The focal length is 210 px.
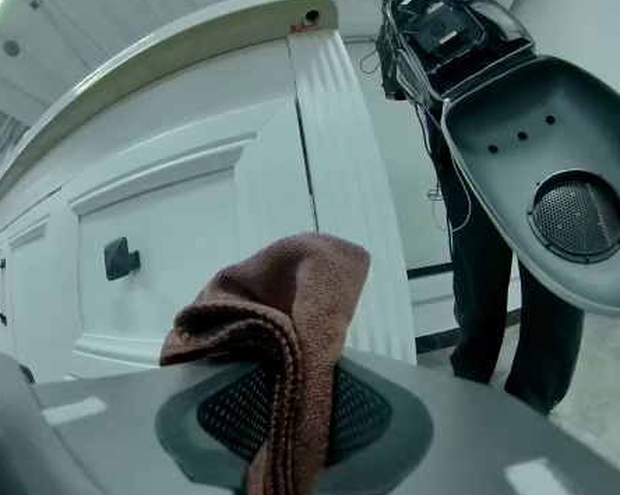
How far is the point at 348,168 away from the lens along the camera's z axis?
13.2 centimetres

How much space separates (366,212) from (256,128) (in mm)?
100

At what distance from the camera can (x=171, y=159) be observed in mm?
143

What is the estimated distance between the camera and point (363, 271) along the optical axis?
98 mm

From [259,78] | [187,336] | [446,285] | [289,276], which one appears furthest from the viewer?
[446,285]

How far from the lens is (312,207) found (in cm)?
13.2

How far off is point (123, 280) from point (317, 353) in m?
0.18

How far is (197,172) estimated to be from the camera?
0.474 ft

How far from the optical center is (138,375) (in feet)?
0.17

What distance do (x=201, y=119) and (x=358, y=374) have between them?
0.21m

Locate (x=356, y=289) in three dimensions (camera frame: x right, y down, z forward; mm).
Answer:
(22, 19, 95)

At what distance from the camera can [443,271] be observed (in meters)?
1.10

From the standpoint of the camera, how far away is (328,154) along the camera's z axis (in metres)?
0.13

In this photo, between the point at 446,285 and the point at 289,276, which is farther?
the point at 446,285

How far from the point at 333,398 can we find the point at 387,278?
7.3 cm

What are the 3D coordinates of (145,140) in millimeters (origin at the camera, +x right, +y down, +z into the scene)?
(-153, -100, 153)

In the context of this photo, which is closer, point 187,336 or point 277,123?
point 187,336
